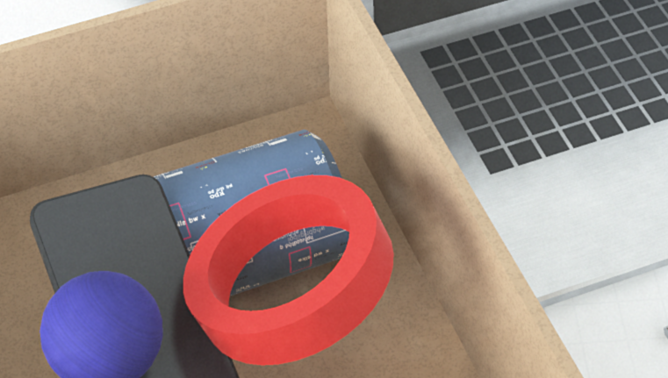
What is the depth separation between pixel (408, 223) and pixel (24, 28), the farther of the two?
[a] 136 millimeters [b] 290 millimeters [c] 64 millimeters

[a]

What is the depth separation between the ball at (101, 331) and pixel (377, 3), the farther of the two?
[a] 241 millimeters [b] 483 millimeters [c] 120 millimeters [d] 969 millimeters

[a]

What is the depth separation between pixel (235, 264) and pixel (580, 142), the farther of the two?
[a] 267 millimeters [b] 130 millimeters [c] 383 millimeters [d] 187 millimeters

[b]

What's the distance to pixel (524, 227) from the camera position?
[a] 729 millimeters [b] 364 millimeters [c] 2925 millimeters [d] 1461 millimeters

[a]

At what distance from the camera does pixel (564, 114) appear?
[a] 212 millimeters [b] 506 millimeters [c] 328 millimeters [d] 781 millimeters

[d]

